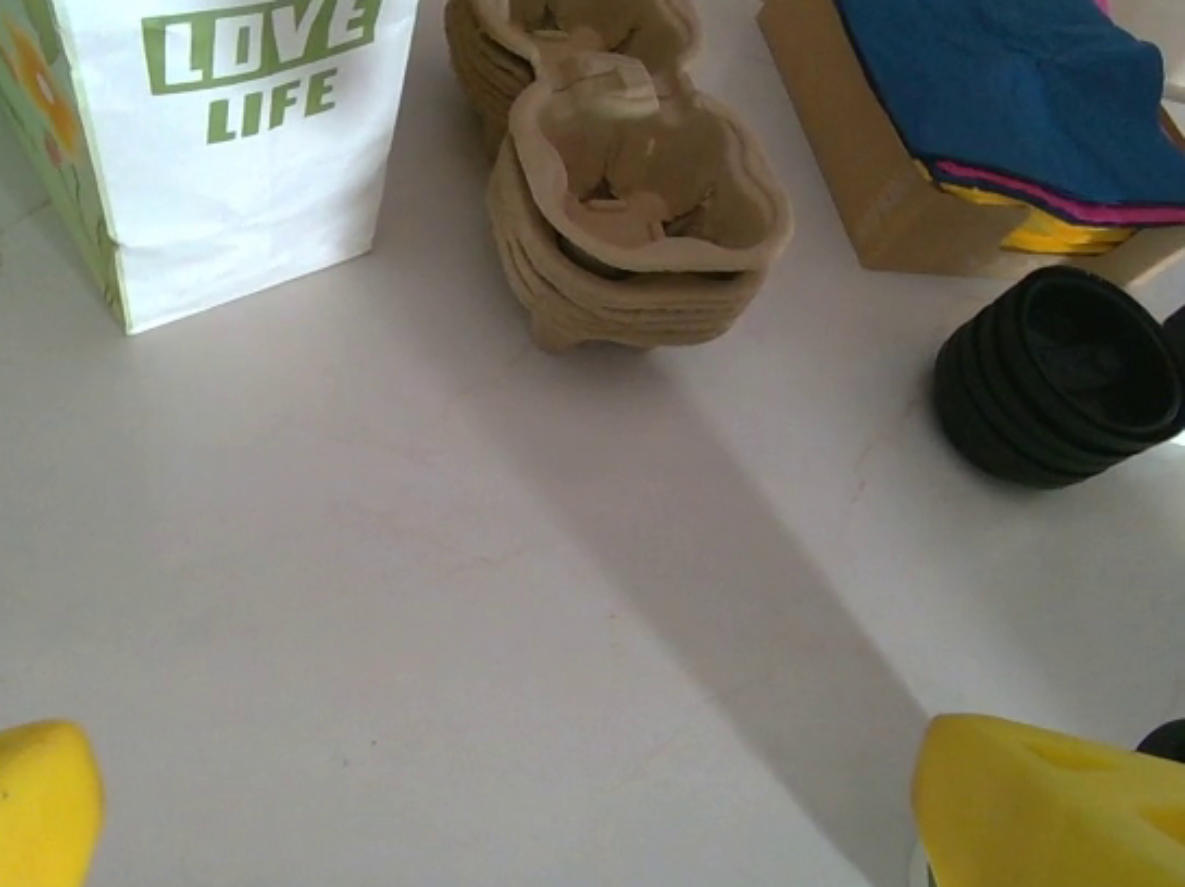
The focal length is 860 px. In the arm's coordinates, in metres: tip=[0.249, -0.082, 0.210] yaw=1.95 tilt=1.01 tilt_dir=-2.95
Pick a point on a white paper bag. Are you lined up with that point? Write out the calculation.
White paper bag: at (240, 118)
Where the gripper would land if lowered straight down: (325, 882)
Gap right in the picture ≈ -0.054 m
Gap up in the picture ≈ 0.202 m
Picture right, in the arm's axes = (cos(yaw), sin(yaw)) = (cos(1.95), sin(1.95)) = (-0.370, 0.929)
Picture up, in the arm's axes = (-sin(yaw), cos(yaw)) = (-0.929, -0.370)
Move = gap right × picture right + gap up × picture up = -0.054 × (-0.370, 0.929) + 0.202 × (-0.929, -0.370) = (-0.168, -0.125) m
Target = tip + move = (0.249, -0.082) + (-0.168, -0.125) = (0.081, -0.207) m
Length of the move = √((-0.168)² + (-0.125)²) = 0.209 m
Lined up (within 0.02 m)? 0.209 ≥ 0.02, so no
